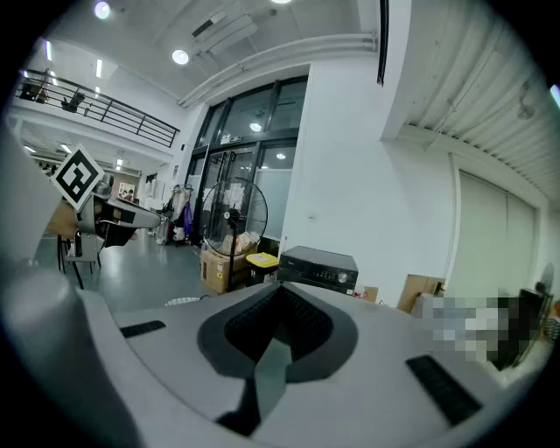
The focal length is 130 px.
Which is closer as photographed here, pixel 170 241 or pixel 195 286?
pixel 195 286

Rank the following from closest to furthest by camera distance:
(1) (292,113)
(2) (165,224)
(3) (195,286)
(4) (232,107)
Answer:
1. (3) (195,286)
2. (1) (292,113)
3. (2) (165,224)
4. (4) (232,107)

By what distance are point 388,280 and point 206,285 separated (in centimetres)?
240.9

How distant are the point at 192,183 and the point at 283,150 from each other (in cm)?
282.8

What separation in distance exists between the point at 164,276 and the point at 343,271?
2307 millimetres

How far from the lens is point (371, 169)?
1.41 m

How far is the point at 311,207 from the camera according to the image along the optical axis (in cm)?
171.3

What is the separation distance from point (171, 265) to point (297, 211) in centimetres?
232.5

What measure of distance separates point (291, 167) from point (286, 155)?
0.30 m

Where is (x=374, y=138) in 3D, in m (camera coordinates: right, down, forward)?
(1.212, -1.074, 1.382)

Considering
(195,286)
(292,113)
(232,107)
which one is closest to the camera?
(195,286)

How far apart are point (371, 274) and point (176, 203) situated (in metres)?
4.52

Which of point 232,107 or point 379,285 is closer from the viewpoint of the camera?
point 379,285

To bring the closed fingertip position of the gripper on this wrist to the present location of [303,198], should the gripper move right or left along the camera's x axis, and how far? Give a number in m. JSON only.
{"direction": "right", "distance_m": 0.289}

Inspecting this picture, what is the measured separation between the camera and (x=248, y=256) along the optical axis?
171.4cm

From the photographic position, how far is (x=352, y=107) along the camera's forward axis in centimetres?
147.8

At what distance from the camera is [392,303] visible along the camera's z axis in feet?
3.98

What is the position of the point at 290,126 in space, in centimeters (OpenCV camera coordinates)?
(15.4, -186.0, 231.6)

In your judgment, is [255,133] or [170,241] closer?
[255,133]

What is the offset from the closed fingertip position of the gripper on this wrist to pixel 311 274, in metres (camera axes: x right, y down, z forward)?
(0.222, 0.342, 0.802)

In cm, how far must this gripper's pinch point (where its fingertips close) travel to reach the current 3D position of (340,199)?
166.1

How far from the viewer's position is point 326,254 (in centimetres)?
125.4

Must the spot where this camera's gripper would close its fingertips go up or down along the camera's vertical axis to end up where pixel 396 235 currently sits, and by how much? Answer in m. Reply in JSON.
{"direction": "down", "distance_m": 0.136}

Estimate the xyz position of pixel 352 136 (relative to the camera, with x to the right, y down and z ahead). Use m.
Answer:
(0.946, -1.125, 1.502)

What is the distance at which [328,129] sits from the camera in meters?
1.63

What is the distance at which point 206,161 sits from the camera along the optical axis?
3.08m

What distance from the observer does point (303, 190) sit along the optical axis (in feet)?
5.79
